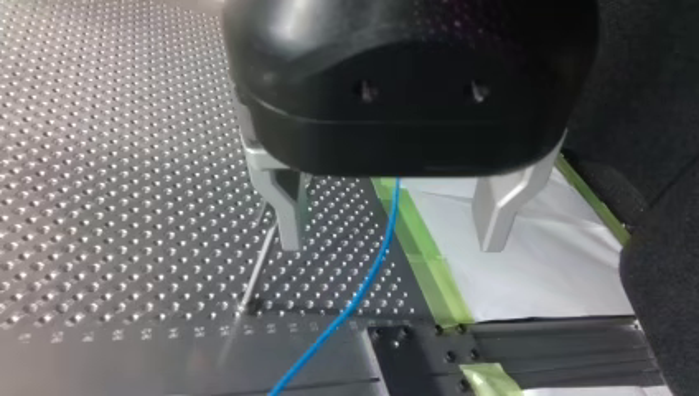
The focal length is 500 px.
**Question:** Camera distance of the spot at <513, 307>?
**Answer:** approximately 22.7 in

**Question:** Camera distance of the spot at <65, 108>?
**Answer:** approximately 21.3 in

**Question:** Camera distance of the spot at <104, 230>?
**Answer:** approximately 17.5 in

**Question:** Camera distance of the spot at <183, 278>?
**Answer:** approximately 17.3 in

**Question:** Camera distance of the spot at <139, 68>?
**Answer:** approximately 25.3 in

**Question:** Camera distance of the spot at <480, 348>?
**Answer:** approximately 20.6 in

